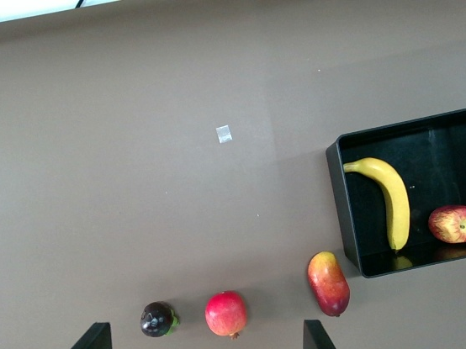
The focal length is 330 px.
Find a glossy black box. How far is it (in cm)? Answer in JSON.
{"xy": [442, 155], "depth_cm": 61.8}
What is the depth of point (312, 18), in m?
0.606
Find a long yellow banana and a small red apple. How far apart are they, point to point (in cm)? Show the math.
Long yellow banana: at (375, 168), depth ≈ 58.3 cm
Small red apple: at (454, 223), depth ≈ 56.5 cm
Offset in the image plane ≈ 16.4 cm
Depth offset = 58.3 - 56.5 = 1.8 cm
Straight-line distance = √(offset in the image plane² + depth offset²) = √(16.4² + 1.8²) = 16.5 cm
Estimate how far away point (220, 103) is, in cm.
61.8
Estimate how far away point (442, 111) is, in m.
0.614
